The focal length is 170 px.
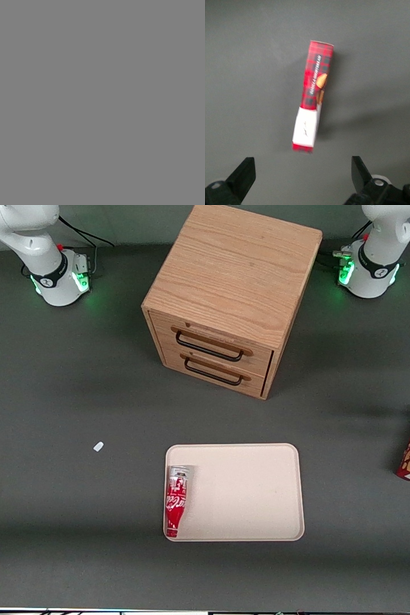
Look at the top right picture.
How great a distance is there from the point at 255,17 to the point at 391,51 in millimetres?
315

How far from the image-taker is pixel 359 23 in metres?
0.358

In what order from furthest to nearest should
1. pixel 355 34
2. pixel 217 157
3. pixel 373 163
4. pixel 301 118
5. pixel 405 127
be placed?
pixel 217 157 > pixel 373 163 > pixel 405 127 > pixel 355 34 > pixel 301 118

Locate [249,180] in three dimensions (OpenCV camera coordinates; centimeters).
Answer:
(-4.8, 6.4, 13.7)

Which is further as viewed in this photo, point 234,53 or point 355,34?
point 234,53

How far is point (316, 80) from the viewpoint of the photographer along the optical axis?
0.950ft

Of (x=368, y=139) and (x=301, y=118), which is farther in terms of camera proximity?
(x=368, y=139)

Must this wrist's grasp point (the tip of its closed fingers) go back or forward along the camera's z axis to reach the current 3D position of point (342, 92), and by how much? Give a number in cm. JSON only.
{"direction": "forward", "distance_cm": 22.9}

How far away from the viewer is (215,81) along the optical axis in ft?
1.380

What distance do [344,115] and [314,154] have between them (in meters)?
0.130

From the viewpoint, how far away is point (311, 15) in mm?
366

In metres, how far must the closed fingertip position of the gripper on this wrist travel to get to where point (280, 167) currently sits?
0.319

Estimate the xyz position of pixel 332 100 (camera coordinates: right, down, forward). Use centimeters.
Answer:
(6.1, -0.5, 39.8)

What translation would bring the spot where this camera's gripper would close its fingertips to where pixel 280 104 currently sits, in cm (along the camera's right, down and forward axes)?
(-6.2, -4.9, 25.2)

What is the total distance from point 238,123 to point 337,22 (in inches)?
13.65

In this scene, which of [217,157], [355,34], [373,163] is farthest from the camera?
[217,157]

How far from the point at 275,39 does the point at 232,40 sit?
0.345 ft

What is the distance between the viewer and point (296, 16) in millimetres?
370

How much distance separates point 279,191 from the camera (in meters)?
0.467

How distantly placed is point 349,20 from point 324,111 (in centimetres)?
21.2

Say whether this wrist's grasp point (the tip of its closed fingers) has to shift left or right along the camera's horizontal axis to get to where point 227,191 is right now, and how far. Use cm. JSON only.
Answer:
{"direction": "left", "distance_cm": 4.1}

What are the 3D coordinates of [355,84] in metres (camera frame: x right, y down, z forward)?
(0.113, -0.044, 0.385)

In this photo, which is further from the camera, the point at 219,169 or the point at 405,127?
the point at 219,169

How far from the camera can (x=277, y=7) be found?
0.370 meters

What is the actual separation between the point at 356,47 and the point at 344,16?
7.1cm

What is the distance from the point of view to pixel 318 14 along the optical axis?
0.364 metres

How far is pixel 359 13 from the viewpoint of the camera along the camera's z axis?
1.162 feet
